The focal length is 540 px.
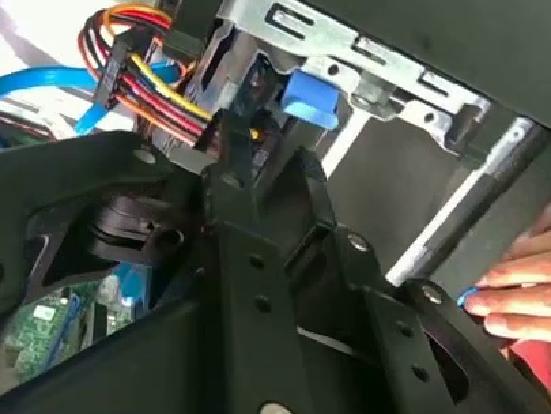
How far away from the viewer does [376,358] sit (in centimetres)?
8.7

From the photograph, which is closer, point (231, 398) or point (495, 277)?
point (231, 398)

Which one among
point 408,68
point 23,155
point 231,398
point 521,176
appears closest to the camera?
point 231,398

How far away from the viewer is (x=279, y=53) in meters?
0.153

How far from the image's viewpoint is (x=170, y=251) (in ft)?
0.359

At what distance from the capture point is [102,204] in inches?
3.87

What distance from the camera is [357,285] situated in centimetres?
10.7

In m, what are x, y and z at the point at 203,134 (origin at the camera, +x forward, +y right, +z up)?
(0.152, -0.021, 0.021)

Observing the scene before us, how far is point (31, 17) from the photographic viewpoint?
0.272m

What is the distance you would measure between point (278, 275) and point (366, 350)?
0.74 inches

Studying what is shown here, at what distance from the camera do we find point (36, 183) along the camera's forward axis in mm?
83

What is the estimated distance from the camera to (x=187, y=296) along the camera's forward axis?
87 mm

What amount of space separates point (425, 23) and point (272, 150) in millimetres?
57

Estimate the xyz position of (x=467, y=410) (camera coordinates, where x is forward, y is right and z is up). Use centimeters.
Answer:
(10.3, 3.5, -3.7)

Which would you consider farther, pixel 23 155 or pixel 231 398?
pixel 23 155

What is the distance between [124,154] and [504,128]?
112 millimetres

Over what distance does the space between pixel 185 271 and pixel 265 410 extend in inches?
1.68

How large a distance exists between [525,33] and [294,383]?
114 mm

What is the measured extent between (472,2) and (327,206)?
6.0 cm

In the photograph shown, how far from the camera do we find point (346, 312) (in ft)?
0.339

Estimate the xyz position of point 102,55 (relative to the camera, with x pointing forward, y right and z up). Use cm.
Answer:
(15.5, -5.1, 4.5)

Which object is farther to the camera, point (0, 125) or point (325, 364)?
point (0, 125)

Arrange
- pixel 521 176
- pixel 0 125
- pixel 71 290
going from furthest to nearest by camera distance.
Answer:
pixel 71 290 > pixel 0 125 > pixel 521 176
